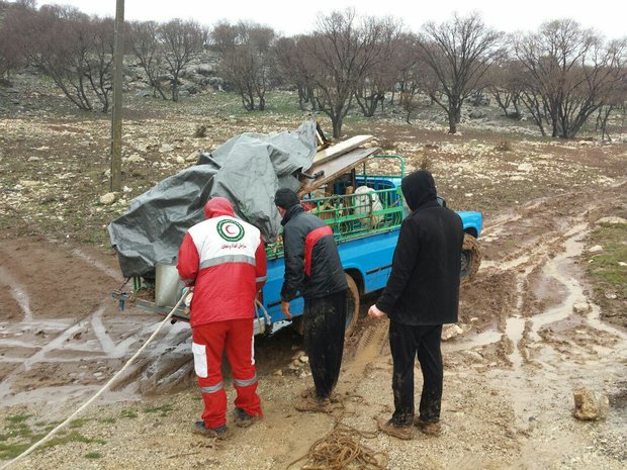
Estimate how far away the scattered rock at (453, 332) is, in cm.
599.2
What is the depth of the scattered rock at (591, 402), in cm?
400.8
